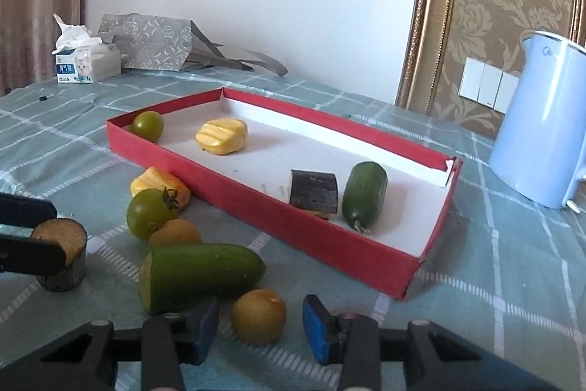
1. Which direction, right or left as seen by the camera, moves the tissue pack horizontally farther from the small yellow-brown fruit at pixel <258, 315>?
left
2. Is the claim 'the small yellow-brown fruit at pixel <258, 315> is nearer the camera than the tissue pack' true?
yes
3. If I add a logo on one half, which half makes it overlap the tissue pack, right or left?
left
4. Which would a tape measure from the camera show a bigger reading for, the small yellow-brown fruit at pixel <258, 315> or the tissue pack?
the tissue pack
